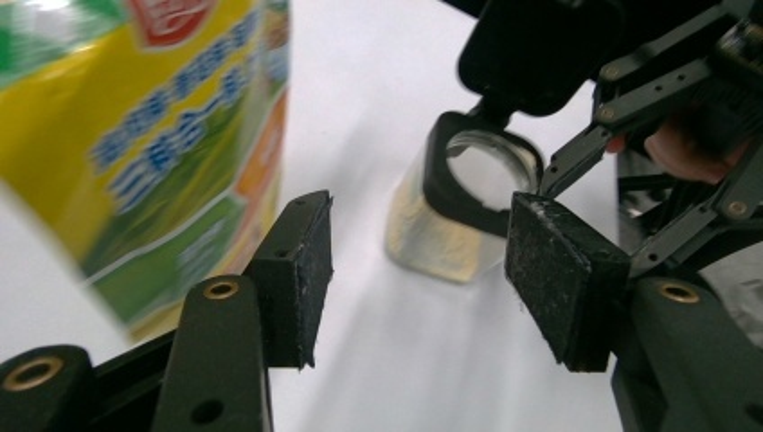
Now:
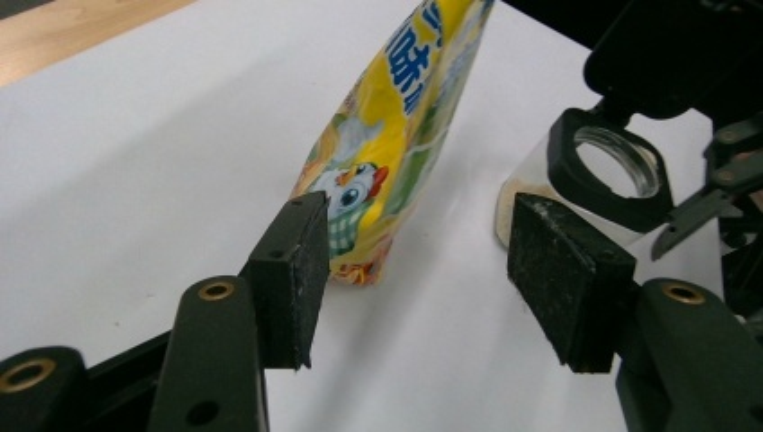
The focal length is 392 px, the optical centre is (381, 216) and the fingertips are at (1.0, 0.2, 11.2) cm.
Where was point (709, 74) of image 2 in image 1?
[578, 70]
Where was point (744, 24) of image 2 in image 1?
[601, 15]
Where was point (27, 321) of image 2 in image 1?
out of view
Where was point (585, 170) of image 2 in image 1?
[456, 184]
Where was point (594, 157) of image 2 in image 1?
[476, 162]
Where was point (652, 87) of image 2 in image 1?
[528, 83]
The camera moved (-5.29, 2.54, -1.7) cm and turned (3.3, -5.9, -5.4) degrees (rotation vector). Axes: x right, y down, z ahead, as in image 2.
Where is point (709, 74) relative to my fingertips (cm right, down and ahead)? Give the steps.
In image 1: (578, 70)
Lens distortion: small
Corrected for the turn = (578, 70) rotated by (-3.3, 5.9, 5.4) degrees = (640, 109)
Shift in x = 640 - 709 = -69 px
Pixels from centre = 640 - 381 = 259 px
Depth = (focal length * move right - pixels from centre * move ahead) / shift = (392 * (-5.29) - 259 * (-1.7)) / (-69) = (-2073.68 - (-440.3)) / (-69) = -1633.38 / (-69) = 23.7 cm
Right of the camera ~ 20.1 cm
Down from the camera ~ -8.6 cm
From the fingertips = (right, down, depth) - fingertips = (20.1, -8.6, 23.7) - (1.0, 0.2, 11.2) = (19.1, -8.8, 12.5) cm
Between the fingers? no
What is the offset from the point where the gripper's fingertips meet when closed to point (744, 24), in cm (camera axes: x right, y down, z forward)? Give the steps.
In image 1: (601, 15)
Lens distortion: small
Corrected for the turn = (601, 15) rotated by (-3.3, 5.9, 5.4) degrees = (669, 54)
Shift in x = 669 - 744 = -75 px
Pixels from centre = 669 - 381 = 288 px
Depth = (focal length * move right - pixels from centre * move ahead) / shift = (392 * (-5.29) - 288 * (-1.7)) / (-75) = (-2073.68 - (-489.6)) / (-75) = -1584.08 / (-75) = 21.1 cm
Right of the camera = (x - centre x) * depth / focal length = (744 - 381) * 21.1 / 392 = 19.5 cm
Down from the camera = (y - centre y) * depth / focal length = (24 - 216) * 21.1 / 392 = -10.3 cm
From the fingertips = (right, down, depth) - fingertips = (19.5, -10.3, 21.1) - (1.0, 0.2, 11.2) = (18.5, -10.5, 9.9) cm
Between the fingers? no
